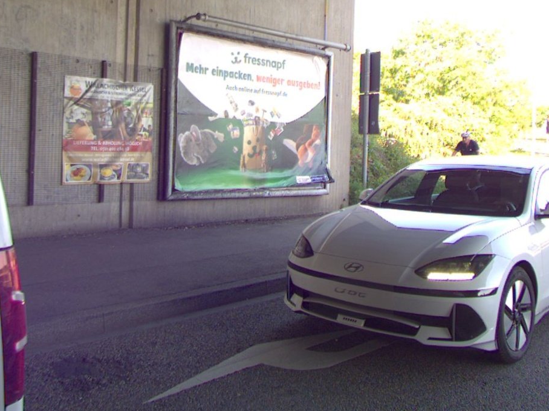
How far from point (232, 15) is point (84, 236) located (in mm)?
4491

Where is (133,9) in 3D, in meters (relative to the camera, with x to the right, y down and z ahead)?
(-2.14, -2.86, 8.75)

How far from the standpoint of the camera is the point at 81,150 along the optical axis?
328 inches

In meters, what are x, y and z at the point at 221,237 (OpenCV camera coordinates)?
(-0.77, 0.44, 8.63)

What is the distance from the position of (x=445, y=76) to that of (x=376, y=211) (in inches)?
2253

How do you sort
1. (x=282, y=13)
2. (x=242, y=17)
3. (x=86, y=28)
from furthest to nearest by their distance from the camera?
(x=282, y=13), (x=242, y=17), (x=86, y=28)

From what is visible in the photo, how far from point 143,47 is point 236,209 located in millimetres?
3161

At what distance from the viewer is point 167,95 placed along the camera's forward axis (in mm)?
9253

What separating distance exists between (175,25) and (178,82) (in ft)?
2.82

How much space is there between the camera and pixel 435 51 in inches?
2316

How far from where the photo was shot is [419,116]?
49988 millimetres

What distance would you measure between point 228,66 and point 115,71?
2.14 m

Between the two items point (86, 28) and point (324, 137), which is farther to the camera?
point (324, 137)

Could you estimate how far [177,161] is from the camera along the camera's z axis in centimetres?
941

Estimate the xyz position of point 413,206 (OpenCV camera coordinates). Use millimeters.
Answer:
(1228, 2, 5494)

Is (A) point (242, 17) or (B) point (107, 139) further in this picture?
(A) point (242, 17)

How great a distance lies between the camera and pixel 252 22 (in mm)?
9516

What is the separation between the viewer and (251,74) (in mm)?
10327

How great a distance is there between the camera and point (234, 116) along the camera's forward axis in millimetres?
10142

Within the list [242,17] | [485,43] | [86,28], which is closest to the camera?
[86,28]

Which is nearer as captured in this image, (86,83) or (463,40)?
(86,83)

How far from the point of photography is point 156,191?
928cm

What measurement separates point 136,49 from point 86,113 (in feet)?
4.29
